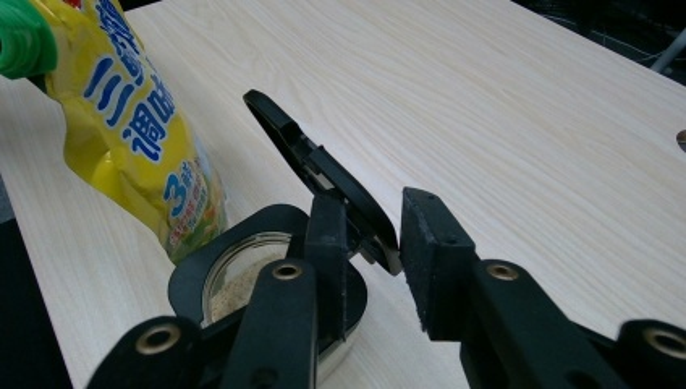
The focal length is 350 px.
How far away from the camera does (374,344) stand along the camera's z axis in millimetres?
223

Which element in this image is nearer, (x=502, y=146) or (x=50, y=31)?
(x=50, y=31)

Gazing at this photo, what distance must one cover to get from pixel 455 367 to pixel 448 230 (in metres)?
0.175

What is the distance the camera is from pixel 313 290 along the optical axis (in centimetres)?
6.5

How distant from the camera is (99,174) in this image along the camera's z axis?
12.8 cm

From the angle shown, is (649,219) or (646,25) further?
(646,25)

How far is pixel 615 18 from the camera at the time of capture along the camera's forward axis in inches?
64.37

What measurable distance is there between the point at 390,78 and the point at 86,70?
11.80 inches

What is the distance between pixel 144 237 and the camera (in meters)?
0.260

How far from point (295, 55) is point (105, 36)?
0.278 metres

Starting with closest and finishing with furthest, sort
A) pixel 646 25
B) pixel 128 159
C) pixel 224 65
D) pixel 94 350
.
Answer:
pixel 128 159
pixel 94 350
pixel 224 65
pixel 646 25

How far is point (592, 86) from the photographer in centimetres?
38.1

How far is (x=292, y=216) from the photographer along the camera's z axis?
0.574 ft

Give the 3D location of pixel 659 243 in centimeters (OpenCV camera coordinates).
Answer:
(24.7, 3.9, 27.2)

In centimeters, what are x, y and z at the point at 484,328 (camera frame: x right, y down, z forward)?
(2.5, 2.4, 6.3)

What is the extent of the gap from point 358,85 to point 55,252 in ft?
0.970

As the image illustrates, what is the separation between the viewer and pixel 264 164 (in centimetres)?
30.3

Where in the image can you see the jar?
(245,281)
